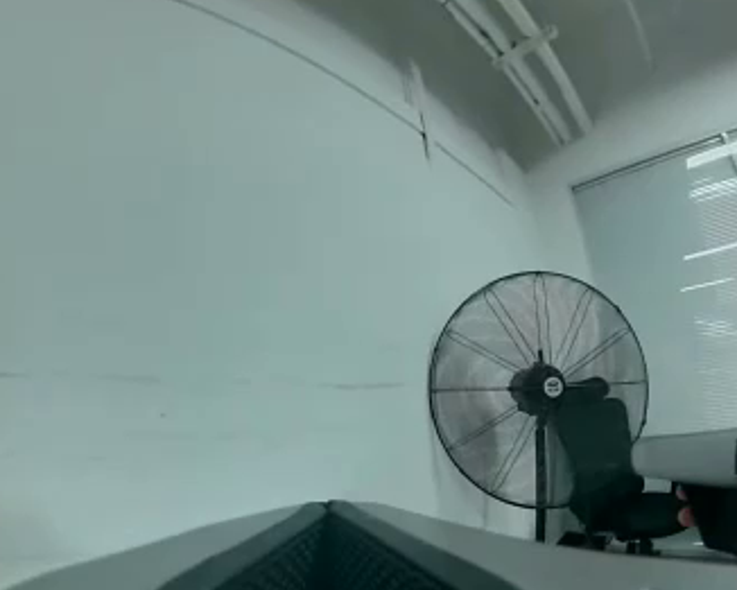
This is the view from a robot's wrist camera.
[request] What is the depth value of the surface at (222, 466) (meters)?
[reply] Approximately 0.561 m.
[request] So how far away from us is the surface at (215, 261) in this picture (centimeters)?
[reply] Estimated at 67.4 cm.
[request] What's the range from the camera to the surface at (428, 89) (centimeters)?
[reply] Its depth is about 174.9 cm.
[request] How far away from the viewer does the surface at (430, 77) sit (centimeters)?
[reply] I'd estimate 183.9 cm.
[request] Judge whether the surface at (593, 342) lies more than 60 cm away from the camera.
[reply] Yes
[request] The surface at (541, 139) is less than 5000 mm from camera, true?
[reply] Yes
